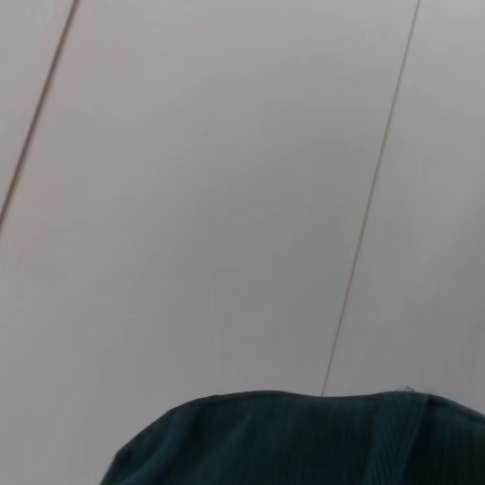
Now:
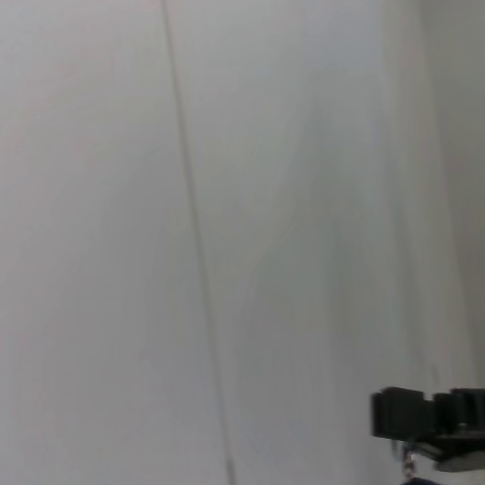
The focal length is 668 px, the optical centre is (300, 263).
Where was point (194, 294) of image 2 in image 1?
[337, 278]
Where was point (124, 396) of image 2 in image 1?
[250, 330]
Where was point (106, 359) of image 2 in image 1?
[247, 291]
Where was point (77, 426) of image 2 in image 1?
[205, 332]
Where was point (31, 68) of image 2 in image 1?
[280, 38]
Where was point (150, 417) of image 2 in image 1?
[263, 359]
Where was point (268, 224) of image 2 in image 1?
[425, 253]
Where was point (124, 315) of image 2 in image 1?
[275, 264]
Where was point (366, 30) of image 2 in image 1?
out of view
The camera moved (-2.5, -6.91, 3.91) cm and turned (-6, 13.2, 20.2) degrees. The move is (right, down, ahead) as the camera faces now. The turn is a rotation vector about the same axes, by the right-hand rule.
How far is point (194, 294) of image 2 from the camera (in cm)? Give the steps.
Same point in image 1: (337, 278)
Lens distortion: small
Without the rotation = (337, 278) rotated by (6, -13.2, -20.2) degrees = (175, 222)
Disparity in y = 222 - 294 = -72 px
Pixels from centre = 222 - 263 = -41 px
Depth = (focal length * move down - pixels from centre * move ahead) / disparity = (668 * (-6.91) - (-41) * 3.91) / (-72) = (-4615.88 - (-160.31)) / (-72) = -4455.57 / (-72) = 61.9 cm
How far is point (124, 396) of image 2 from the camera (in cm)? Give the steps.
Same point in image 1: (250, 330)
Lens distortion: small
Without the rotation = (250, 330) rotated by (6, -13.2, -20.2) degrees = (109, 303)
Disparity in y = 303 - 396 = -93 px
Pixels from centre = 303 - 263 = 40 px
Depth = (focal length * move down - pixels from centre * move ahead) / disparity = (668 * (-6.91) - 40 * 3.91) / (-93) = (-4615.88 - 156.4) / (-93) = -4772.28 / (-93) = 51.3 cm
